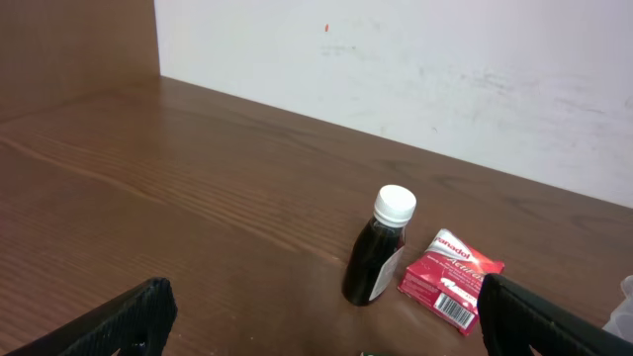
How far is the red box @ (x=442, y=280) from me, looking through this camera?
28.6 cm
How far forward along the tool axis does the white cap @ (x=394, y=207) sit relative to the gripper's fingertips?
13.5 cm
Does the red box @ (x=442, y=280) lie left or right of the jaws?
Right
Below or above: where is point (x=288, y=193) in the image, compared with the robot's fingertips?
Above
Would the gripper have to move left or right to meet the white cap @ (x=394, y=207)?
Right
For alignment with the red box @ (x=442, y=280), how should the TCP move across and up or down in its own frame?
Right 11.2 cm, then down 13.5 cm
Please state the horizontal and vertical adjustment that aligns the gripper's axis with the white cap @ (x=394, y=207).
Right 5.7 cm, then down 5.2 cm
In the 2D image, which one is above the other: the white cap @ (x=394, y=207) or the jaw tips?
The white cap @ (x=394, y=207)
